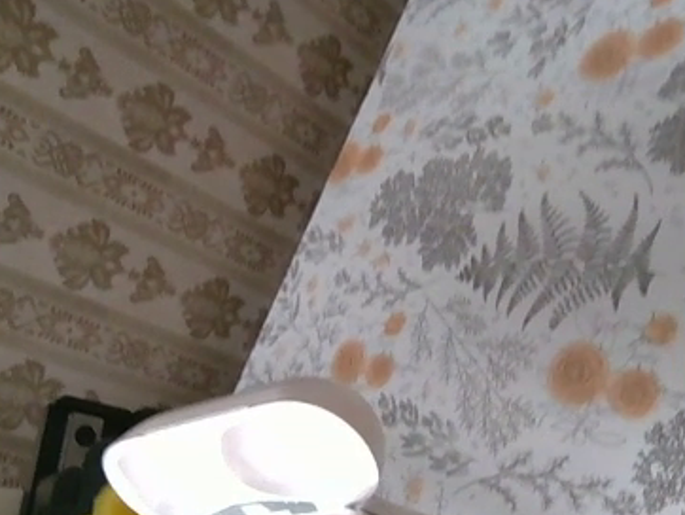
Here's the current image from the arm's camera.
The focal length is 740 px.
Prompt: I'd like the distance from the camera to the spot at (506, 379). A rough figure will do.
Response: 48 centimeters

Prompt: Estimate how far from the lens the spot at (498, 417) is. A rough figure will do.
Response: 47 centimeters

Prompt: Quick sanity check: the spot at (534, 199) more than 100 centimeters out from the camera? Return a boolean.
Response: false

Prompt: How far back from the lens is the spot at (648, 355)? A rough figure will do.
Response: 41 centimeters

